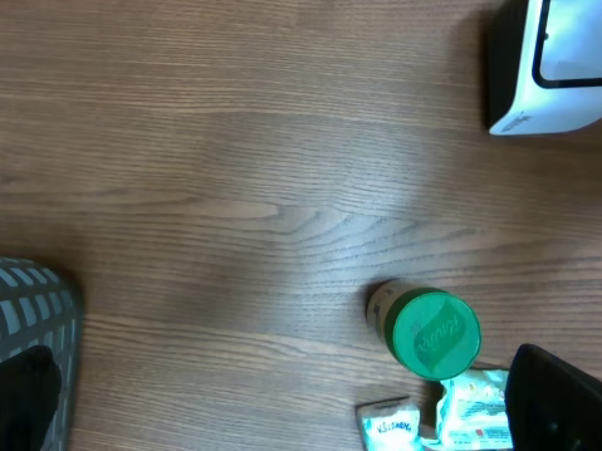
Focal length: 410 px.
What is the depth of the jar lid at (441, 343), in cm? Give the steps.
Actual size ≈ 6.5 cm
Edges: (409, 301), (463, 370)
Size in pixels = √((463 − 409)² + (370 − 301)²) = 88 px
Depth = focal length × actual size ÷ size in pixels = 410 × 6.5 ÷ 88 = 30.3 cm
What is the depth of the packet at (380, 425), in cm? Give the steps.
Actual size ≈ 4.8 cm
Edges: (360, 427), (417, 424)
Size in pixels = √((417 − 360)² + (427 − 424)²) = 57 px
Depth = focal length × actual size ÷ size in pixels = 410 × 4.8 ÷ 57 = 34.5 cm
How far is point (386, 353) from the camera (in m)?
0.382
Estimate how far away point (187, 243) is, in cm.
39.0
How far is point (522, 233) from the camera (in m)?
0.379
